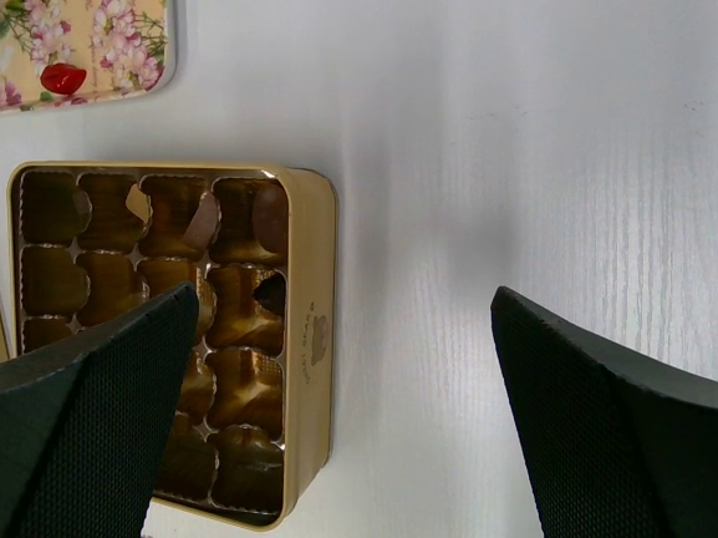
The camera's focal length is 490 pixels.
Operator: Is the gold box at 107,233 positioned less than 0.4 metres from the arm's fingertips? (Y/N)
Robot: Y.
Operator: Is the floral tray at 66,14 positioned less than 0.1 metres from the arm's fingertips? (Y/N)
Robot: N.
